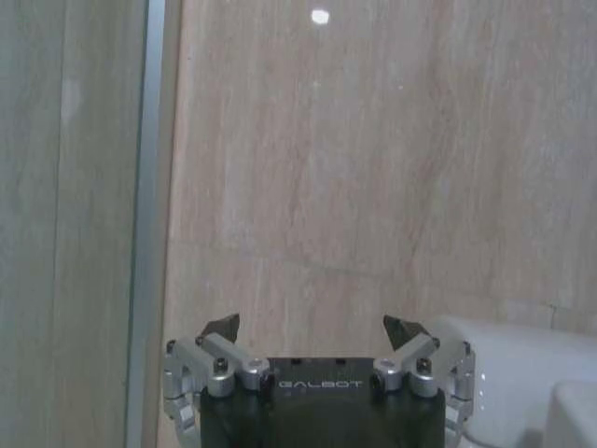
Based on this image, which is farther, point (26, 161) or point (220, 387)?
point (26, 161)

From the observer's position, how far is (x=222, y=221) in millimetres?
451

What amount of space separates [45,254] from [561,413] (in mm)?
629

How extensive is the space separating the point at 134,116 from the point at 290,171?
237 mm

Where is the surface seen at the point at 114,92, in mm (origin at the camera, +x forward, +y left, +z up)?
(447, 279, 151)

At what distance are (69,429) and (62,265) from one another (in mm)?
189

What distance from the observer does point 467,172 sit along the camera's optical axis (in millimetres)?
442

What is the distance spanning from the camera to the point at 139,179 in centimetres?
41.3

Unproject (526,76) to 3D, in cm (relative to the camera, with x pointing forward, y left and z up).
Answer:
(43.3, -31.9, 16.4)

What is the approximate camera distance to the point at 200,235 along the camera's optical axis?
45.2 centimetres

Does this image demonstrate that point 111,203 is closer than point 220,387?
No

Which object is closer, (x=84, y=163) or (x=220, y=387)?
(x=220, y=387)

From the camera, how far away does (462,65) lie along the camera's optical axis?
0.434 metres

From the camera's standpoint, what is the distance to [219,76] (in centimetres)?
44.5

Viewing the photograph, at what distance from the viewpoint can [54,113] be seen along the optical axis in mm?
455

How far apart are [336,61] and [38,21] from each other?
0.444 m

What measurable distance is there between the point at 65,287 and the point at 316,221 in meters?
0.388

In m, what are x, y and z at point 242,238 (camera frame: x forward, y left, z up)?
(0.451, 0.090, -0.011)

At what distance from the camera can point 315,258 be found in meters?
0.450

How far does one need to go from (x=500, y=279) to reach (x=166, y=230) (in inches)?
19.61

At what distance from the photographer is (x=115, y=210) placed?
0.451 m
